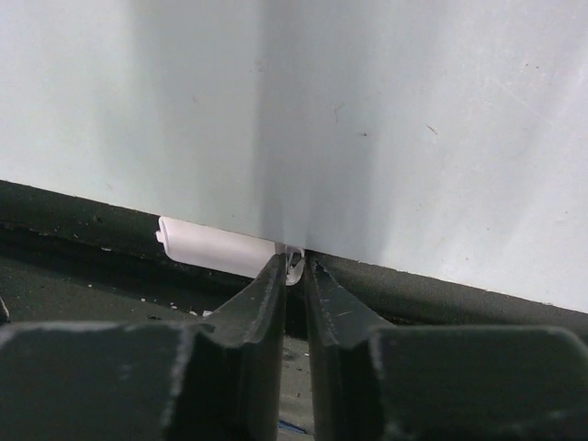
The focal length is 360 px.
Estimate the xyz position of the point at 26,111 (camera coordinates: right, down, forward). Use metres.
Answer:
(-0.091, -0.037, 0.119)

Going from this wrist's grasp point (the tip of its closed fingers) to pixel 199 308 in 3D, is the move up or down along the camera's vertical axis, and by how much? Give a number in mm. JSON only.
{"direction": "down", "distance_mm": 19}

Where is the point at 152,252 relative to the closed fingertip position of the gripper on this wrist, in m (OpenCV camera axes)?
(-0.062, -0.004, 0.005)

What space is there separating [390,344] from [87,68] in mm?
119

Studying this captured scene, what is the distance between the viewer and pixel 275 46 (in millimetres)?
95

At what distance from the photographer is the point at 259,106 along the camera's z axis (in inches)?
4.07

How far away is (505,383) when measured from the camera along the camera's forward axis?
0.103ft

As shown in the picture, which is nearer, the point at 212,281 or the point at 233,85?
the point at 233,85

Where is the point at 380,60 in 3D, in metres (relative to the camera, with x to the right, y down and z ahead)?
(0.021, -0.042, 0.092)

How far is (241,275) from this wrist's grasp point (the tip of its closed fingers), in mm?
24

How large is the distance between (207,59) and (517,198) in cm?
9.7

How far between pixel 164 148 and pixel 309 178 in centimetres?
4.8

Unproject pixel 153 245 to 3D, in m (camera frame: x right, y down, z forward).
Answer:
(-0.062, 0.010, 0.153)

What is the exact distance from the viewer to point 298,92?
0.327 feet

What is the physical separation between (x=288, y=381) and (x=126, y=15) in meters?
0.147

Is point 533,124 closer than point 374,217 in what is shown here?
Yes

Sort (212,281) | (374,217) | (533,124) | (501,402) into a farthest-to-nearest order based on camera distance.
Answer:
(212,281) > (374,217) > (533,124) > (501,402)

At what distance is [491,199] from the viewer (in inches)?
4.09

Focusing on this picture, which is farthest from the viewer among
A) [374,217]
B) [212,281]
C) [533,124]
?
[212,281]

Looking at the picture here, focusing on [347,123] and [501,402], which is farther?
[347,123]

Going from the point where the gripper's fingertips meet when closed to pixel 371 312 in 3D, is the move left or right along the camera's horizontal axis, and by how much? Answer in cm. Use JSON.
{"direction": "right", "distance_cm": 1.9}

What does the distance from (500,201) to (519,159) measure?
0.013m

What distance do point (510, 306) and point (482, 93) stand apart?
8.7 centimetres

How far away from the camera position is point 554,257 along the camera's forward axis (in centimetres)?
10.9

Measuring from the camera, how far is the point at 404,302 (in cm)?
14.6

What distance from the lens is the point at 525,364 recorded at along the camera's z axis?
3.2 cm

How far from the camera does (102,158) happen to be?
122mm
